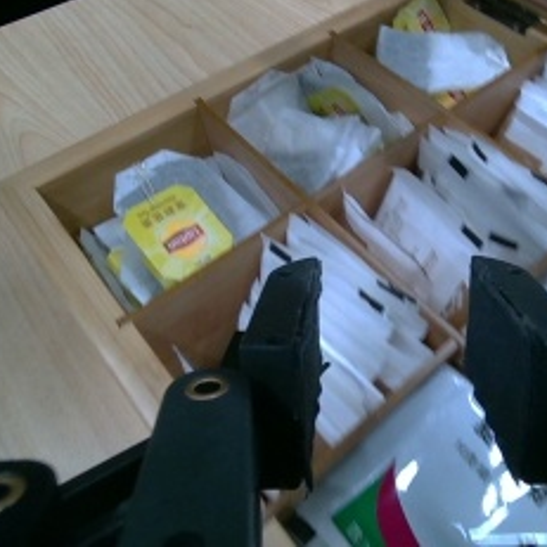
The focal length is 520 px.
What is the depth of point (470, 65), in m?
0.232
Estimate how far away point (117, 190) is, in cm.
18.3
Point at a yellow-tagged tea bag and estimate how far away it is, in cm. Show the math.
Position in the image: (176, 230)
Opposite edges: (145, 252), (210, 208)
Apparent span = √((210 - 145)² + (252 - 208)²) = 78 px
Physical span ≈ 2.7 cm
Depth = focal length × physical span / apparent span = 520 × 2.7 / 78 = 18.0 cm
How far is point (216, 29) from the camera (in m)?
0.354
